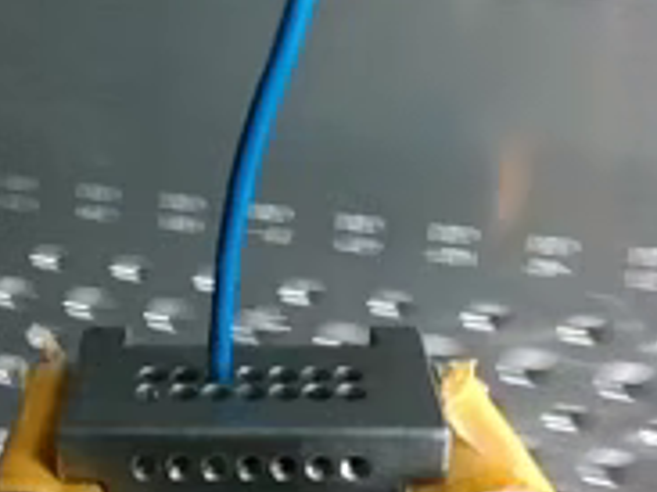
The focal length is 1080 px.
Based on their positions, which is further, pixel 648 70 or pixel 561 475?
pixel 561 475

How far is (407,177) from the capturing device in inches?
9.01

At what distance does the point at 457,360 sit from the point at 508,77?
0.062 m

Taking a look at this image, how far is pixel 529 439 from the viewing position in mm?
240

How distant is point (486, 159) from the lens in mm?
225

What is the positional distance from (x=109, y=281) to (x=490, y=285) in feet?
0.280

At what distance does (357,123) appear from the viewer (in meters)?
0.227

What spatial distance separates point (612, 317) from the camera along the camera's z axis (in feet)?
0.755

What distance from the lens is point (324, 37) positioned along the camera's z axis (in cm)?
22.4

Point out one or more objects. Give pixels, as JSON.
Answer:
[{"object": "blue cable", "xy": [267, 113]}]

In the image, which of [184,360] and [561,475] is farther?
[561,475]

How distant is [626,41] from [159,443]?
14.2 centimetres

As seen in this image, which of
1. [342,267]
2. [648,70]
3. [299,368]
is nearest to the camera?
[299,368]

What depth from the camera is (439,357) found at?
0.239 metres

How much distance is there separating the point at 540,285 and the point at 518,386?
0.076 ft

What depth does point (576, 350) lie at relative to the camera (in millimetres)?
233

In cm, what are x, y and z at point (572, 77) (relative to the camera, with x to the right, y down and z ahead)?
(4.8, -3.3, 21.8)

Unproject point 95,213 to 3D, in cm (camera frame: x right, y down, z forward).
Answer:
(-5.3, -0.7, 24.2)
